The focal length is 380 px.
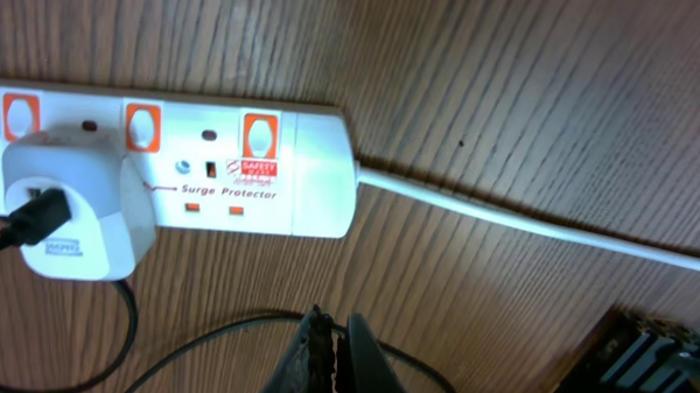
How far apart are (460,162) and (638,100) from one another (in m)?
0.097

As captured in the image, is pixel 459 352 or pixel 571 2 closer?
pixel 571 2

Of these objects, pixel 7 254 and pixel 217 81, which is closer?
pixel 217 81

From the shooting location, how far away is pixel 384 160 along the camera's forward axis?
0.209m

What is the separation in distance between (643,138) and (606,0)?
80mm

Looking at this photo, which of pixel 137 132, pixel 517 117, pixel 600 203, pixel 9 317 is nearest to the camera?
pixel 137 132

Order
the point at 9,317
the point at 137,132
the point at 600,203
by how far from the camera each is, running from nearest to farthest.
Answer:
the point at 137,132, the point at 600,203, the point at 9,317

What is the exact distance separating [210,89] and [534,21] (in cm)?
16.1

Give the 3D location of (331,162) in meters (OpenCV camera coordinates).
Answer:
(-0.009, -0.016, 0.180)

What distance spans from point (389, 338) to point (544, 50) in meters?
0.207

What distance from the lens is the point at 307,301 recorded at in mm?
254

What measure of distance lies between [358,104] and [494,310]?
174 mm

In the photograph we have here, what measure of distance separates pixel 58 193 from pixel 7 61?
87mm

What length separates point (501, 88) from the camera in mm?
193

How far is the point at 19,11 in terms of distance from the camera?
0.168 m

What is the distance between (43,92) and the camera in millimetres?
167

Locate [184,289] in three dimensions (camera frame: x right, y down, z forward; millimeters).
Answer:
(-108, 61, 245)

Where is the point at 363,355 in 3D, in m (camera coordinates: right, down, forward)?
(0.002, 0.029, 0.070)

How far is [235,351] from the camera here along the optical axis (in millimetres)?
273

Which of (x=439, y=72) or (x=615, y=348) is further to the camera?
(x=615, y=348)

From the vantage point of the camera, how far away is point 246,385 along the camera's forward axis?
0.957 ft

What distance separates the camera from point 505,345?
0.282m

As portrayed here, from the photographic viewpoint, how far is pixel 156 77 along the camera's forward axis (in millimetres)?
183
